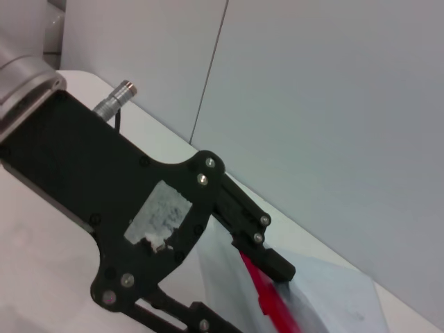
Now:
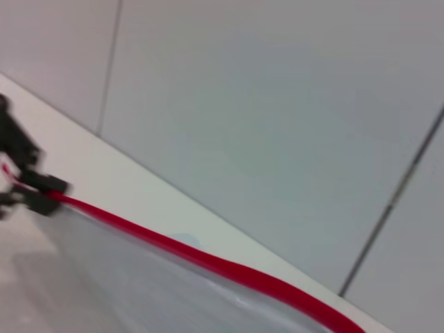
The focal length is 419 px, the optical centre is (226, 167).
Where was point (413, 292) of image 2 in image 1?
out of view
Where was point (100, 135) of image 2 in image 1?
[191, 142]
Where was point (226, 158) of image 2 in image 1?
[324, 179]
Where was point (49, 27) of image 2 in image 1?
[153, 37]
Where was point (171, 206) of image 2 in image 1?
hidden
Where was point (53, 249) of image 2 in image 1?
hidden
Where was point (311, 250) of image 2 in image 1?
[413, 286]
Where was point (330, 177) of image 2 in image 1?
out of view
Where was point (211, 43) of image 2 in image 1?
[319, 61]
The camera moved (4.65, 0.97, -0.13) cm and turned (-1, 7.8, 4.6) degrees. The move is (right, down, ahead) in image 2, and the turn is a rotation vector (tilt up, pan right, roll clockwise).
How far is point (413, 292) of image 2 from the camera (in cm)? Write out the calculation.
In image 1: out of view, so can't triangulate
Depth ≈ 40.4 cm
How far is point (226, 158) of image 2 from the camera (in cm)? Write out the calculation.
In image 1: (324, 179)
Lens distortion: small
Without the rotation = (324, 179) rotated by (1, -7.8, -4.6) degrees = (266, 166)
Shift in x = 266 - 226 = 40 px
Pixels from centre = 266 - 226 = 40 px
Depth = (focal length · move right - pixels from centre · move ahead) / shift = (419 · 4.65 - 40 · (-0.13)) / 40 = (1948.35 - (-5.2)) / 40 = 1953.55 / 40 = 48.8 cm
